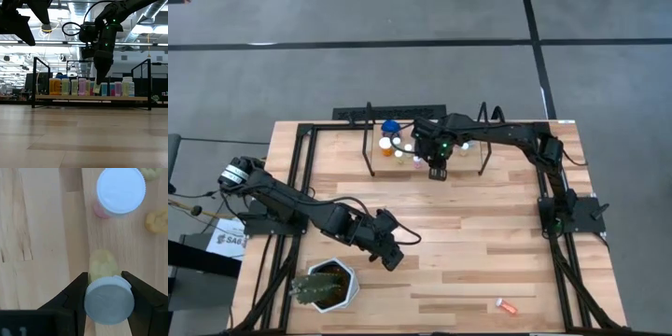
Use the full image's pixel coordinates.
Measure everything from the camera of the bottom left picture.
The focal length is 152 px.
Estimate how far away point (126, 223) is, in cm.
14.2
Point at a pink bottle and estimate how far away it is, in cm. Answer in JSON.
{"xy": [121, 191], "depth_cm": 7.9}
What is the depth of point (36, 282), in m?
0.195
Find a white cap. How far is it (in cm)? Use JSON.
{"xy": [109, 301], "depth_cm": 7.8}
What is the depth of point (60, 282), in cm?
19.6
